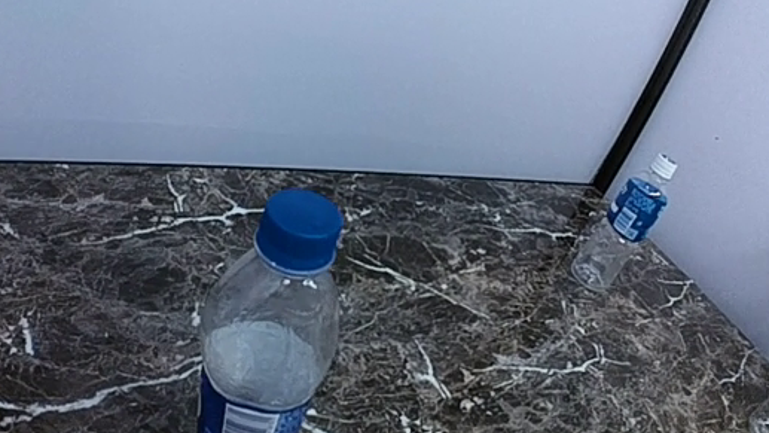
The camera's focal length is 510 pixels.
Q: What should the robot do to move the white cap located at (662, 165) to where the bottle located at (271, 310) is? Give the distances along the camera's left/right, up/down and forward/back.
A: 15.2in left, 3.4in down, 15.8in back.
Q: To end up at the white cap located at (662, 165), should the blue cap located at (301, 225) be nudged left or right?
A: Right.
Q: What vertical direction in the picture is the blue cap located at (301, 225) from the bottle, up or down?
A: Up.
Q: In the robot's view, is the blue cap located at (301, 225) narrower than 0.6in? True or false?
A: False.
